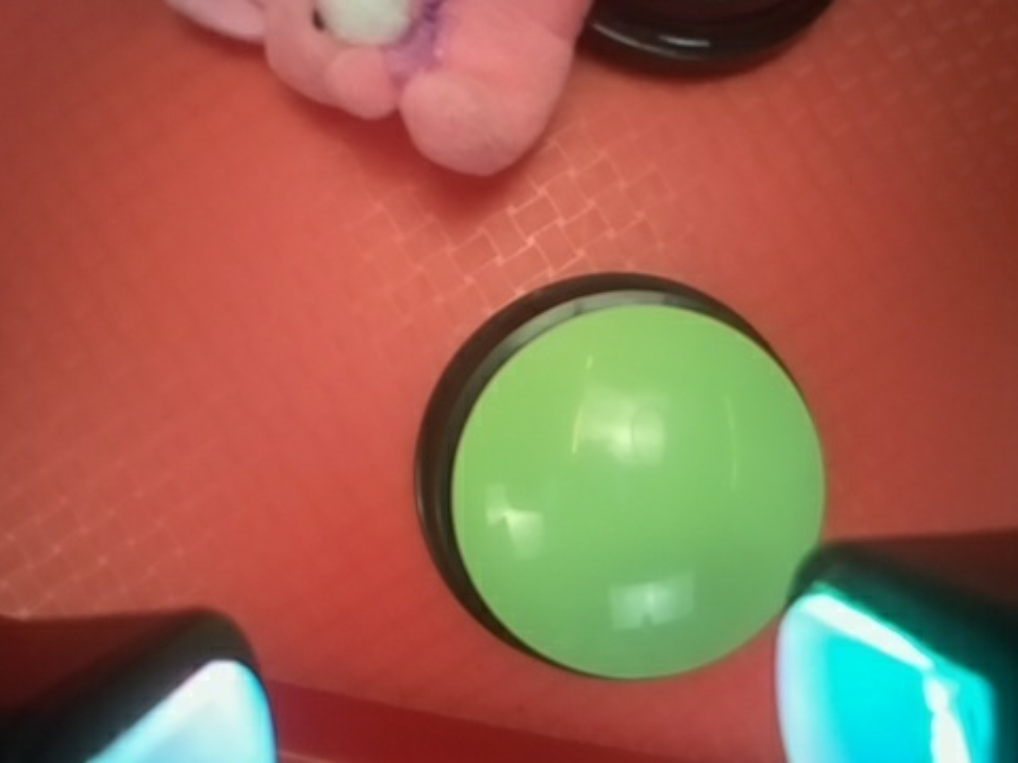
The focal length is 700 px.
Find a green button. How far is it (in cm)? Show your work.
Position in the image: (639, 475)
Endpoints: (452, 490), (823, 490)
Size in pixels = 823 - 452 = 371 px
True size ~ 7.0 cm
Distance = focal length * true size / size in pixels = 700 * 7.0 / 371 = 13.2 cm
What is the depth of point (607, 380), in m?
0.13
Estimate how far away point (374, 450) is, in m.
0.16
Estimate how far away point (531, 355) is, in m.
0.13
